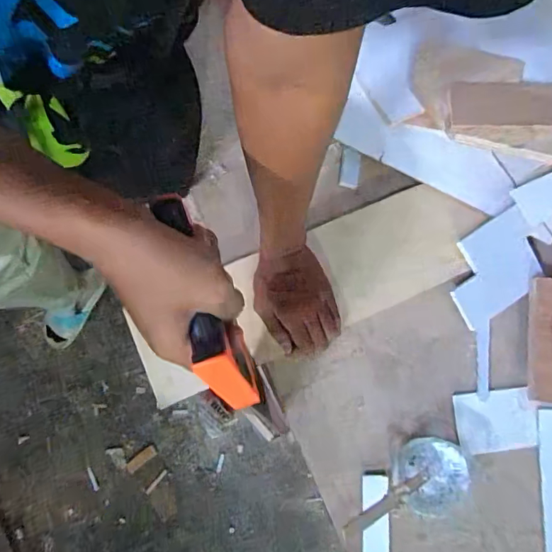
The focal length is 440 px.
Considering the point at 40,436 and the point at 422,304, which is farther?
the point at 40,436

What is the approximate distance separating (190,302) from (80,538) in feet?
3.92

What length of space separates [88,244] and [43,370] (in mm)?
1256

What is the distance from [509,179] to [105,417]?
1.15 m

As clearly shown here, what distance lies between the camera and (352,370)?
0.53 meters

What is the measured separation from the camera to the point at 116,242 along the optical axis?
23.9 centimetres

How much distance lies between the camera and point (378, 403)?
0.52 meters

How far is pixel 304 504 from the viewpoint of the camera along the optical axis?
118.7 cm

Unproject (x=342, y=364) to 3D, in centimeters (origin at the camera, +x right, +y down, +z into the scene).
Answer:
(8.2, 10.9, 53.6)

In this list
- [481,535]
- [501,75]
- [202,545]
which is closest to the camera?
[481,535]

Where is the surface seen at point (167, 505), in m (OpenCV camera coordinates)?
(-0.294, 0.625, 1.188)

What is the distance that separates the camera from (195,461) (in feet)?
4.00

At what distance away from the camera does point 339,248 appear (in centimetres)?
56.5

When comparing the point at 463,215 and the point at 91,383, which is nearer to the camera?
the point at 463,215

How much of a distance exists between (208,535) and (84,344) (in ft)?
2.05

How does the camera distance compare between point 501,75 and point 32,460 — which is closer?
point 501,75

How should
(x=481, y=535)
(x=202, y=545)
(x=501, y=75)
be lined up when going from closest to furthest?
(x=481, y=535), (x=501, y=75), (x=202, y=545)

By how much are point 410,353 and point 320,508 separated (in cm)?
83.4

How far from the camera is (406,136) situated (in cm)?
57.2

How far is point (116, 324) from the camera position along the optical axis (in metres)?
1.29

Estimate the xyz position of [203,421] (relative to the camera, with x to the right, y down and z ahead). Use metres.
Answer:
(-0.201, 0.403, 1.209)

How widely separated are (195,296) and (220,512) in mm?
1118

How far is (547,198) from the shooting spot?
1.830 ft
